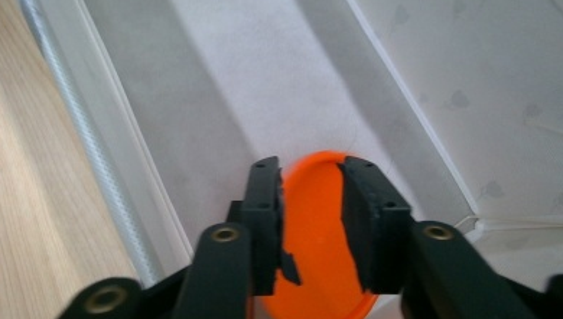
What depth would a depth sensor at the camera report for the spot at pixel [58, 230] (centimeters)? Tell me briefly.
Measured from the camera, the spot at pixel [58, 230] is 25.7 cm away.
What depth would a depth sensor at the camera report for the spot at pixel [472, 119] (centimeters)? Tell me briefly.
Measured from the camera, the spot at pixel [472, 119] is 29.1 cm away.
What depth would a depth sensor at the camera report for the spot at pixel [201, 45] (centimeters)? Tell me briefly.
Measured from the camera, the spot at pixel [201, 45] is 31.4 cm away.
